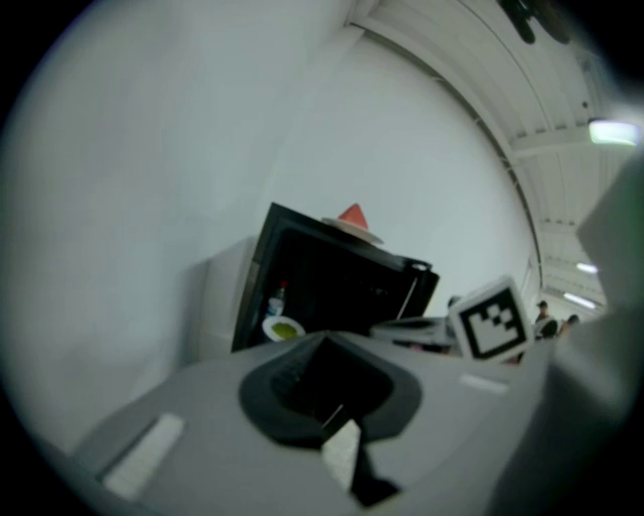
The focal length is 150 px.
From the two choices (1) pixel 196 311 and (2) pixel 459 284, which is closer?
(1) pixel 196 311

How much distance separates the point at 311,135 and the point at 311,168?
0.175 metres

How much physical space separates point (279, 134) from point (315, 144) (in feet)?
0.576

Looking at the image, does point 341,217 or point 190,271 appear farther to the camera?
point 190,271

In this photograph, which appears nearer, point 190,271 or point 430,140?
point 190,271

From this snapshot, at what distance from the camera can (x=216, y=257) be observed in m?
0.610

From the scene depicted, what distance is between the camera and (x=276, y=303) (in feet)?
1.849

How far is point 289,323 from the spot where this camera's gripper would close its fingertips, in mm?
497

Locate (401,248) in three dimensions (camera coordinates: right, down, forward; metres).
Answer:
(0.449, -0.056, 0.807)

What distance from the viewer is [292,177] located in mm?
627

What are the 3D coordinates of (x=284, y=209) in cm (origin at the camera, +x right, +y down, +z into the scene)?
(-7.2, -9.0, 26.5)

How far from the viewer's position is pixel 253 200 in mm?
605

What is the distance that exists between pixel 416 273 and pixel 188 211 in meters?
0.672

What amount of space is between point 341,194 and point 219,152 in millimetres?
530

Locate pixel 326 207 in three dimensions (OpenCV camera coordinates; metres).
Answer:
(0.015, -0.239, 0.686)

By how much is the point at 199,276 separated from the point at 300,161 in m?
0.691

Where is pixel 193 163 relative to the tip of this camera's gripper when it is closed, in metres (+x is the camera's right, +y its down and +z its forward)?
(-0.371, -0.318, 0.195)

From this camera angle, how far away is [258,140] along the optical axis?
551mm

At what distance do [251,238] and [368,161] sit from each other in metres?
0.691

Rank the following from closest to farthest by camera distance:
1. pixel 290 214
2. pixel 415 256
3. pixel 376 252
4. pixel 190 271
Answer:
pixel 290 214
pixel 376 252
pixel 190 271
pixel 415 256

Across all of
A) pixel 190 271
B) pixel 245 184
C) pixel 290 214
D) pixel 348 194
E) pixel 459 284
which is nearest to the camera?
pixel 290 214

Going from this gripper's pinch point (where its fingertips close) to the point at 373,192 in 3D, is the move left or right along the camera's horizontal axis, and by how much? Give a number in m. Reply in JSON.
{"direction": "right", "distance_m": 0.251}

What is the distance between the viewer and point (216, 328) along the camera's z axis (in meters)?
0.668

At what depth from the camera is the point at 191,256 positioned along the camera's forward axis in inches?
18.45

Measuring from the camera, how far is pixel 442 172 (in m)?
0.784

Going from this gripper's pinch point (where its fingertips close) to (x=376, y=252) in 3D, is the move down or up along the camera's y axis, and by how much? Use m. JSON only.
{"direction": "up", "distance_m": 0.066}

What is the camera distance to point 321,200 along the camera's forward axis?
67.5cm
